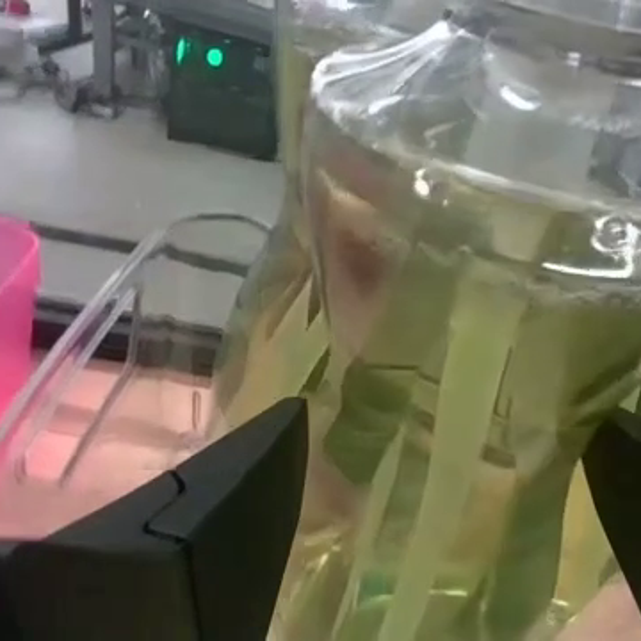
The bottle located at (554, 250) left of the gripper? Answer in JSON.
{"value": false}

